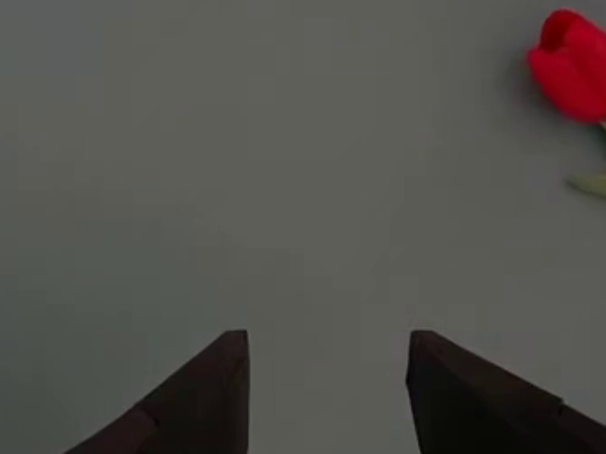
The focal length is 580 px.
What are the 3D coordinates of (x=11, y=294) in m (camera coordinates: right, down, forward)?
(-0.102, 0.023, 0.196)

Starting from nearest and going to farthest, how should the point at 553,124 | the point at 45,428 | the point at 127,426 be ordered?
the point at 127,426
the point at 45,428
the point at 553,124

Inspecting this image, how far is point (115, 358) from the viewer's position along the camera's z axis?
8.03 inches

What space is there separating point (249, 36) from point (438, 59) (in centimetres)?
8.2

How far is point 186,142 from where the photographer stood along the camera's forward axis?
0.717 feet

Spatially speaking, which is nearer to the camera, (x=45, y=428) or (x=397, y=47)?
(x=45, y=428)

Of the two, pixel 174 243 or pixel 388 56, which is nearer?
pixel 174 243

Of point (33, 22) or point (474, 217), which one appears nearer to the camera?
point (33, 22)

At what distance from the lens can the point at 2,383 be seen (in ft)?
0.63

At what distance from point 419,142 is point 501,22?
0.223ft

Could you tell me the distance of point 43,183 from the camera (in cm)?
20.3

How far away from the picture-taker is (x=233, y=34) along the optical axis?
0.745 ft

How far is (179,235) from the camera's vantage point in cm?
21.5

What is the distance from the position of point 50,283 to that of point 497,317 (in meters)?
0.18

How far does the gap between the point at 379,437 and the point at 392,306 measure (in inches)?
2.08

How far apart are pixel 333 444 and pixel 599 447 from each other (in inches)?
6.84

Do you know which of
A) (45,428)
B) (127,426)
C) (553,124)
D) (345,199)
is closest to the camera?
(127,426)

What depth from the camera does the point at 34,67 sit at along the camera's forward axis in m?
0.20

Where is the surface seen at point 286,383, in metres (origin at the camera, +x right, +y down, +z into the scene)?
(-0.006, 0.061, 0.221)

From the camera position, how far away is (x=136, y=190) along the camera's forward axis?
21.2 centimetres

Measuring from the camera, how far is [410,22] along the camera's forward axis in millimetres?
249

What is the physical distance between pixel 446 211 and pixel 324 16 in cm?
9.4

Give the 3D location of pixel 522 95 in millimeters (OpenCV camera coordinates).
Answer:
(96, -57, 262)
